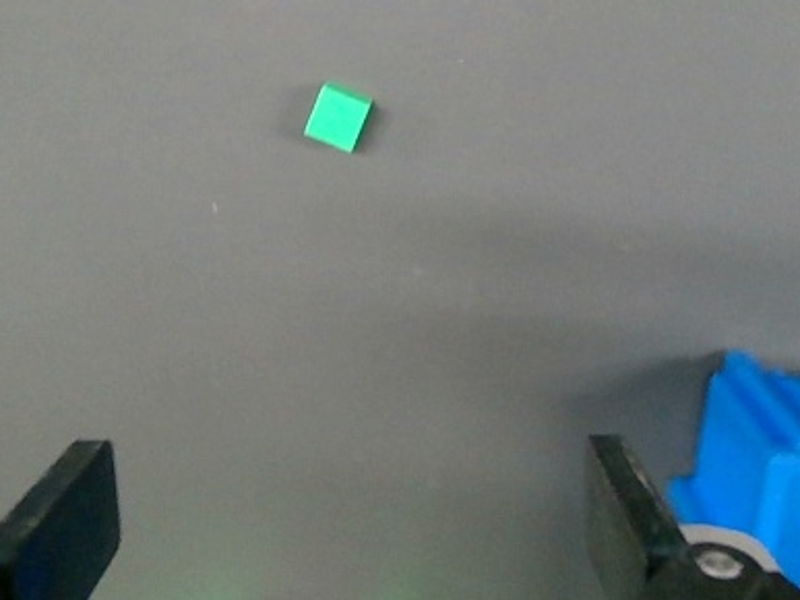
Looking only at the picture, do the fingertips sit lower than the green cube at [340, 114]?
yes
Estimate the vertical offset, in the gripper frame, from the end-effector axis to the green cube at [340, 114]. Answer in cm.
7.7 up
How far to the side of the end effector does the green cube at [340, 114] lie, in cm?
3.4 left
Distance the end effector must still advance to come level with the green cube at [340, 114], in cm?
39.3
